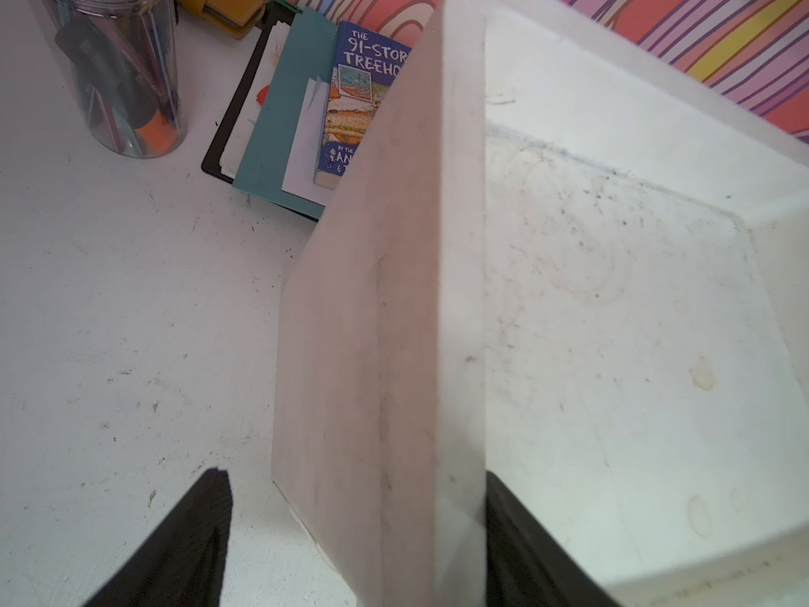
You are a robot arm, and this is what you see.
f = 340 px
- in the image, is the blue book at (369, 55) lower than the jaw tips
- No.
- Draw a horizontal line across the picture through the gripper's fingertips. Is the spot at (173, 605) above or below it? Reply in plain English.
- The spot at (173, 605) appears below the gripper's fingertips in the picture.
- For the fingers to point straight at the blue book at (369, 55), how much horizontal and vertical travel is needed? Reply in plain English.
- The move is 0.012 m to the right and 0.145 m up.
